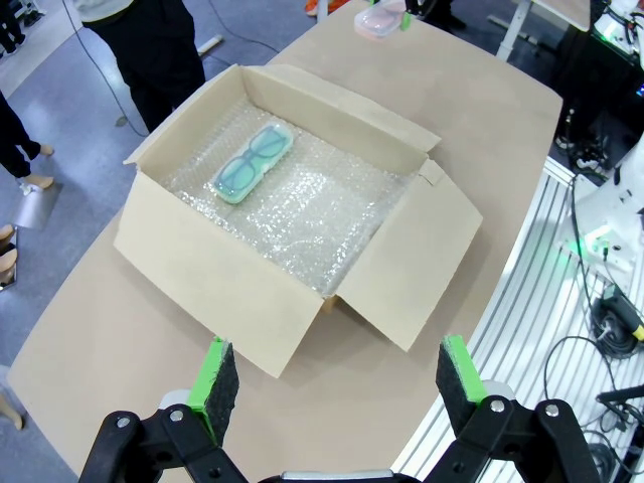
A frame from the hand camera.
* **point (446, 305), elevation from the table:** 0mm.
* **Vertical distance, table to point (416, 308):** 59mm.
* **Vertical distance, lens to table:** 511mm.
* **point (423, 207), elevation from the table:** 88mm.
